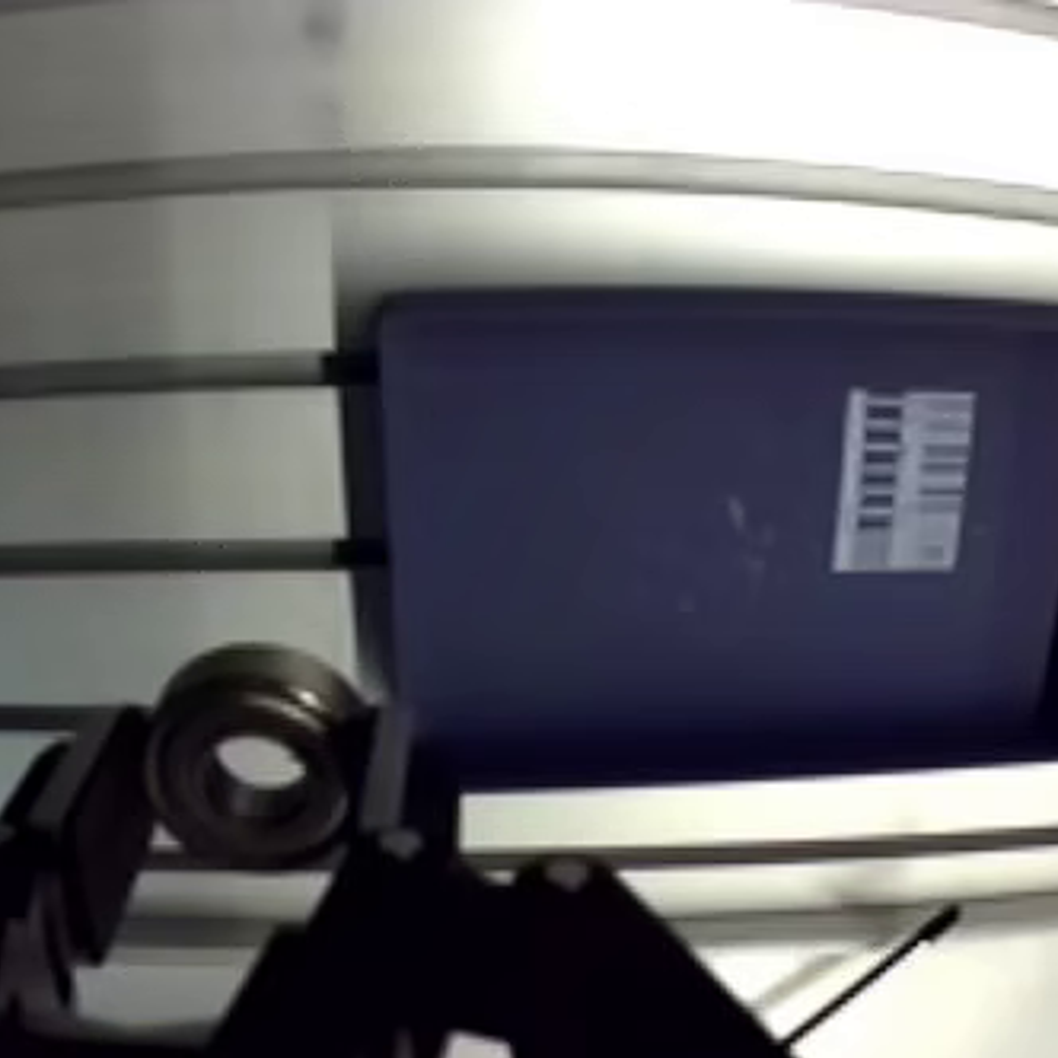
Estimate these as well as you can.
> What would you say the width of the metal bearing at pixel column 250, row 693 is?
The metal bearing at pixel column 250, row 693 is approximately 2.8 cm in width.
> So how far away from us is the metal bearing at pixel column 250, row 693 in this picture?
Looking through the camera, the metal bearing at pixel column 250, row 693 is about 16.8 cm away.
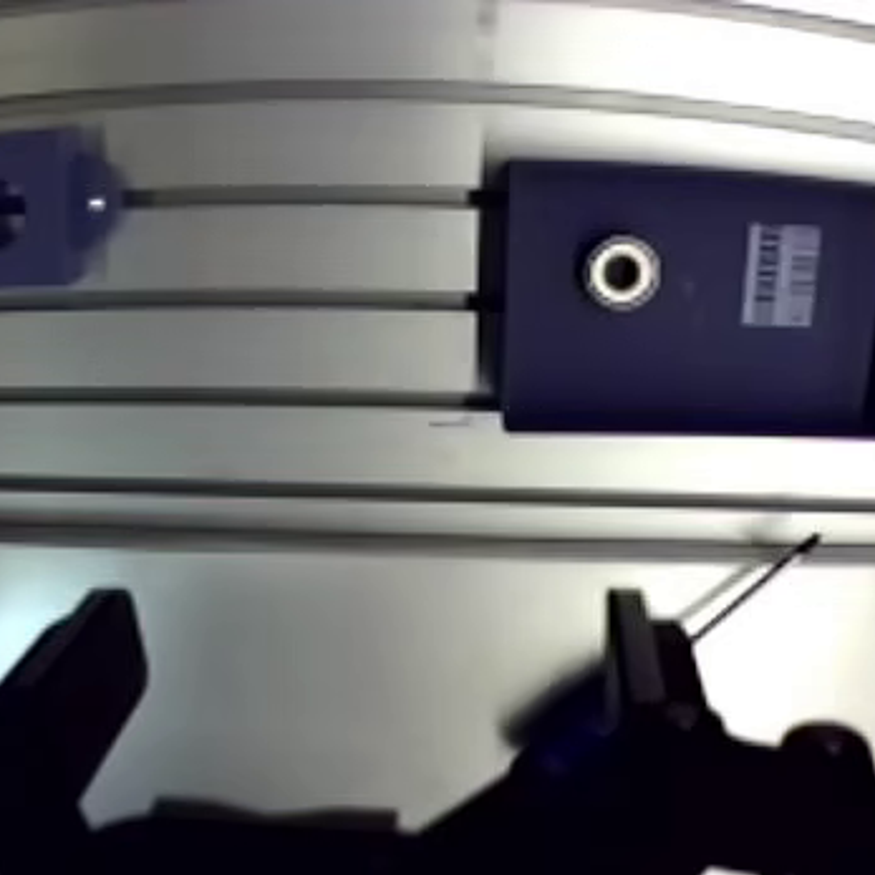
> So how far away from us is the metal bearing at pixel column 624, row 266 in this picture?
Looking through the camera, the metal bearing at pixel column 624, row 266 is about 44.2 cm away.
